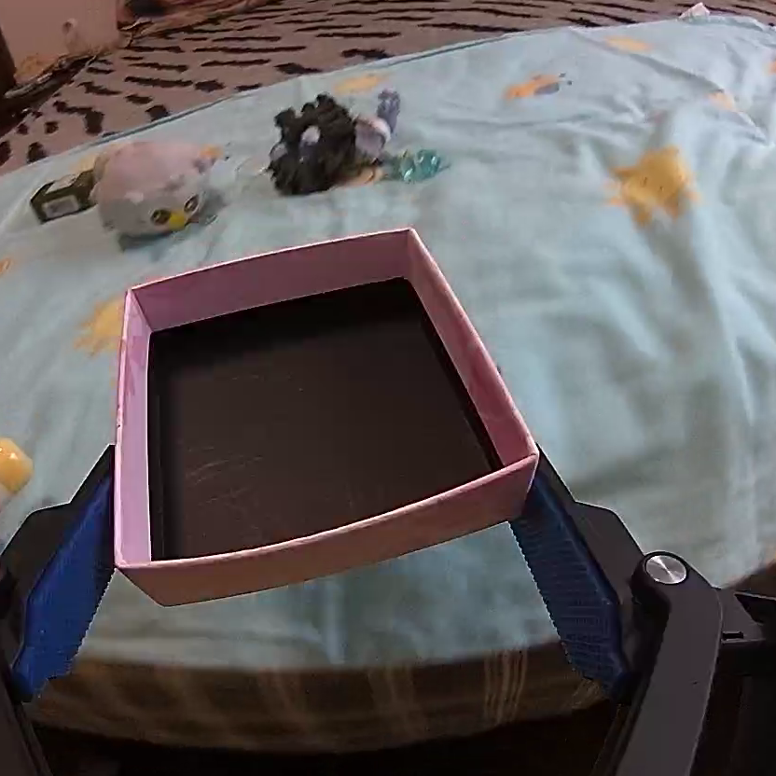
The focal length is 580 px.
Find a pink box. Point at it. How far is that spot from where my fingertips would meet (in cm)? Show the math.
Where the fingertips would meet: pixel (320, 466), depth ≈ 12.9 cm
Pink box: pixel (341, 264), depth ≈ 14.2 cm
Forward = object depth − fingertip depth = 14.2 − 12.9 = 1.3 cm
Right of the fingertips ≈ 0.5 cm
Down from the fingertips ≈ -4.7 cm
Straight-line distance = √(forward² + right² + down²) = √(1.3² + 0.5² + (-4.7)²) = 4.9 cm
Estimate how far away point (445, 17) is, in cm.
72.8
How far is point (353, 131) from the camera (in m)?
0.341
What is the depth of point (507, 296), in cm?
21.9
